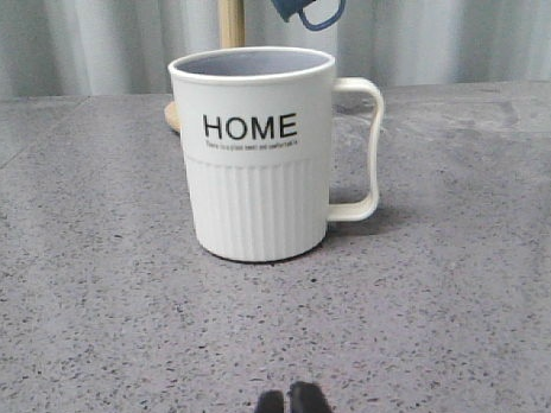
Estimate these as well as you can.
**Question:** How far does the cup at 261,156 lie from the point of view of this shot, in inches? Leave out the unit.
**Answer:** 10.8

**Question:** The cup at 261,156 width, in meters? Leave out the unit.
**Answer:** 0.105

